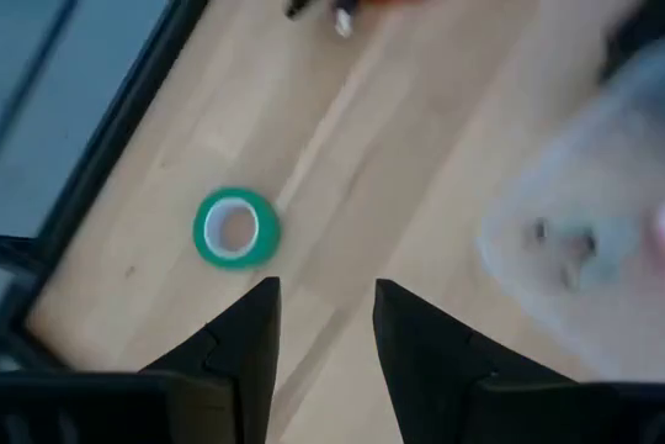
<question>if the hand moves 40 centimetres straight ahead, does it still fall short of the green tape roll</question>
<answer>No.</answer>
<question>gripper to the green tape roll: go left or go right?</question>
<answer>Left.</answer>
